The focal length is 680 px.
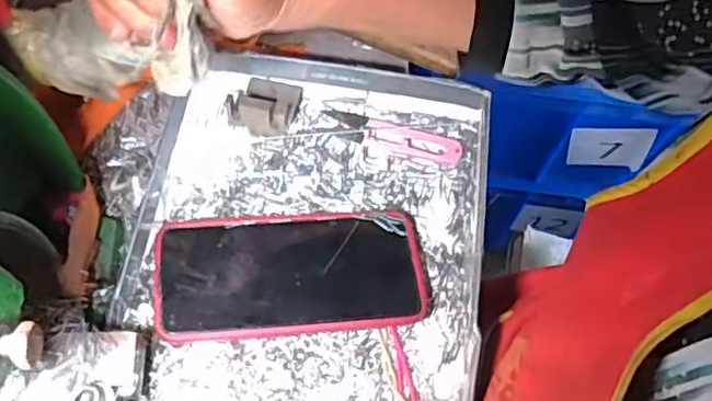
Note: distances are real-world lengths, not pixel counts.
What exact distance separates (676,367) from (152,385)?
267 mm

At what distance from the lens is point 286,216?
0.44 metres

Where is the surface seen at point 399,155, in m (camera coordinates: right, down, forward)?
(0.030, -0.032, 0.480)

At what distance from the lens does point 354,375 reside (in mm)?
411

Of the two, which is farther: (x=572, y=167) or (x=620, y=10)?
(x=572, y=167)

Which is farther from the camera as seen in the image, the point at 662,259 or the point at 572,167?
the point at 572,167

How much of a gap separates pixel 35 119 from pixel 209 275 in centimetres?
12.9

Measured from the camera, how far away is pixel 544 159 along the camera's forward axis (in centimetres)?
91.7

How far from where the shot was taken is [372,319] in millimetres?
408

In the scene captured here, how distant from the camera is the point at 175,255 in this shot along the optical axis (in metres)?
0.41

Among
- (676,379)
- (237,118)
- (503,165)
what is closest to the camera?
(676,379)

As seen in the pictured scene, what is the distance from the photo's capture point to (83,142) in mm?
474

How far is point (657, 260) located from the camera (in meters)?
0.28

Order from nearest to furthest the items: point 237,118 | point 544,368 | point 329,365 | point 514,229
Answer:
point 544,368, point 329,365, point 237,118, point 514,229

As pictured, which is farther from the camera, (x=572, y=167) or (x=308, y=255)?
(x=572, y=167)

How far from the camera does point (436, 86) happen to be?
0.48 m

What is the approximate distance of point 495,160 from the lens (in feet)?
3.04

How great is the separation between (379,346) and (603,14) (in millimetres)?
227

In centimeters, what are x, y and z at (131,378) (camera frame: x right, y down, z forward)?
(-11.2, 8.9, 34.1)

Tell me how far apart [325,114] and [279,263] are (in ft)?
0.41

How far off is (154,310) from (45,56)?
0.15 m

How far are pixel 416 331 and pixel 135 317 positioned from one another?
0.17m

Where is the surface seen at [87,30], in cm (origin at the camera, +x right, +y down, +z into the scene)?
(-13.7, -8.7, 34.7)
